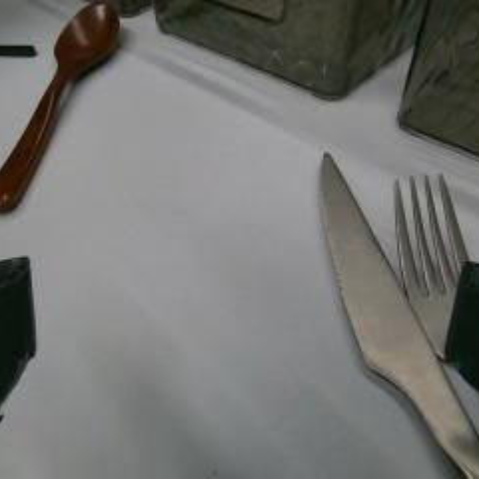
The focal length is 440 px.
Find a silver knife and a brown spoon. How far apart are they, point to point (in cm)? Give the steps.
Silver knife: at (400, 356), depth ≈ 13.0 cm
Brown spoon: at (88, 36), depth ≈ 26.9 cm
Gap across the image ≈ 20.6 cm
Depth gap = 26.9 − 13.0 = 13.9 cm
Total distance = √(gap across the image² + depth gap²) = √(20.6² + 13.9²) = 24.9 cm
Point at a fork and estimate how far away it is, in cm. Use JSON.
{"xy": [430, 276], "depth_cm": 14.8}
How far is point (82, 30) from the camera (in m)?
0.27
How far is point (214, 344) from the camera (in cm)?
14.3
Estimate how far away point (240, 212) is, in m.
0.18
